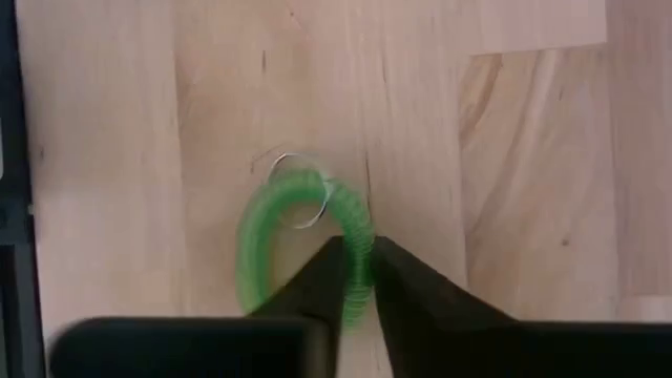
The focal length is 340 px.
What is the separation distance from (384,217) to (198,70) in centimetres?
7.1

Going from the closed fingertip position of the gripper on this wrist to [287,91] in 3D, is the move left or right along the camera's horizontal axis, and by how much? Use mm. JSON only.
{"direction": "left", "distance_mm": 24}

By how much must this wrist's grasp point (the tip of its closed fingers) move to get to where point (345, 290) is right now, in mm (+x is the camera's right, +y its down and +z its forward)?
(-7, 11, -9)

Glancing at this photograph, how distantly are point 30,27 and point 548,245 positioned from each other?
6.70 inches

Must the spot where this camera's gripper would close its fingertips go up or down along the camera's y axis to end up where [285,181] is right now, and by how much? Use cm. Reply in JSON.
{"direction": "up", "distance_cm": 2.1}

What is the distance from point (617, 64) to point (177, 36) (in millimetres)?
128

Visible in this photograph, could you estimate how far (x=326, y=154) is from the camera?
101mm

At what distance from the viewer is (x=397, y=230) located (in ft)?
0.33

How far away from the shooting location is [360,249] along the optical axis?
99 millimetres

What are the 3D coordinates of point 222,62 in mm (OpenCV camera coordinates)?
(-33, -38, 102)

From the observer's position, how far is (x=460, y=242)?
10.0 cm

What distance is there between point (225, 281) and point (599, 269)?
11.0 cm

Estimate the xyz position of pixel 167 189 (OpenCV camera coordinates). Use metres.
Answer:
(-0.050, 0.000, 0.103)

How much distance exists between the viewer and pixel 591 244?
0.10m

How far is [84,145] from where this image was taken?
0.11 metres

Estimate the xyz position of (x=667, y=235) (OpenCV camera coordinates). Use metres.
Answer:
(0.096, 0.013, 0.097)

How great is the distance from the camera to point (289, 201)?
3.97 inches

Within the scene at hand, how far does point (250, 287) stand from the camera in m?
0.10

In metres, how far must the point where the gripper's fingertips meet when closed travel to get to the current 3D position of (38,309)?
0.11

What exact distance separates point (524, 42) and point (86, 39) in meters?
0.13

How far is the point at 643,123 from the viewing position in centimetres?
9.6
